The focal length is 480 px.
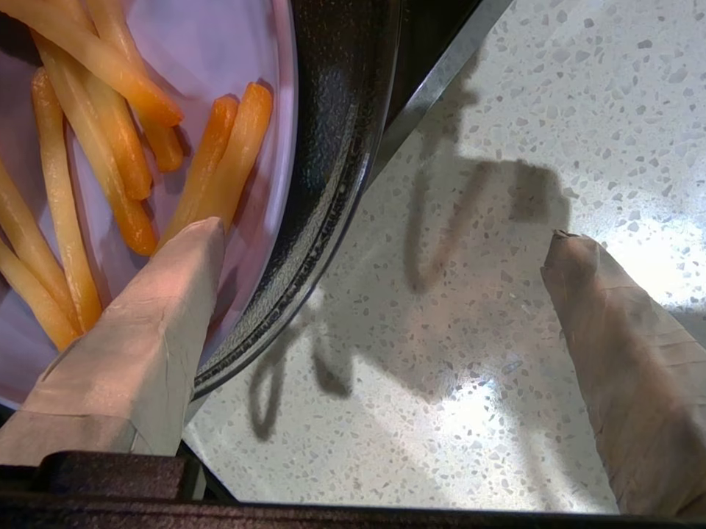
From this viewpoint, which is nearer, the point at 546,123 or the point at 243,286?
the point at 243,286

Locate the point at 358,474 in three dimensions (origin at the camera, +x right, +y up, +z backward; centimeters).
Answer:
(0.3, -10.0, -22.5)

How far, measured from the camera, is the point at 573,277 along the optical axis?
111 mm

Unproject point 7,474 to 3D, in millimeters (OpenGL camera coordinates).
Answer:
(-47, -28, -62)

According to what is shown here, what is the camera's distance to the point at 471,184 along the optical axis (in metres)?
0.185

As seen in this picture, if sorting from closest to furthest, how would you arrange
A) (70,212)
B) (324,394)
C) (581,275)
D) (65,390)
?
(65,390) < (581,275) < (70,212) < (324,394)

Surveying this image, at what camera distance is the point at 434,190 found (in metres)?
0.191

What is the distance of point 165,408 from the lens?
0.277ft

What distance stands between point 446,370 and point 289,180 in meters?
0.119

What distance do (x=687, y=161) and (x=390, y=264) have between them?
11.1 cm

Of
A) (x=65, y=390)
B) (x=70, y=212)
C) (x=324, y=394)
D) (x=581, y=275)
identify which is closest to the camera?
(x=65, y=390)

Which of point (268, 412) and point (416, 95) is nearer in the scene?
point (416, 95)

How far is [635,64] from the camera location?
0.157 metres

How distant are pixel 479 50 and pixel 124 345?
0.157 meters

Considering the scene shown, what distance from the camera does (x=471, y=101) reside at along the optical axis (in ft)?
0.586

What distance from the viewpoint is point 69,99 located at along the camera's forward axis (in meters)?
0.142

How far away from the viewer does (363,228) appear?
0.204 meters

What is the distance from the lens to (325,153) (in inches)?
5.02

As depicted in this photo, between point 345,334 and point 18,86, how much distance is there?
0.515 feet

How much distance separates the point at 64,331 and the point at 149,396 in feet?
0.335

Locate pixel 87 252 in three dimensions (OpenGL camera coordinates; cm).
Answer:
(-9.1, 0.4, -16.0)

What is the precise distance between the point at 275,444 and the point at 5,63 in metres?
0.198

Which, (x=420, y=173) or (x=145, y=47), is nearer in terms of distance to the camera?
(x=145, y=47)
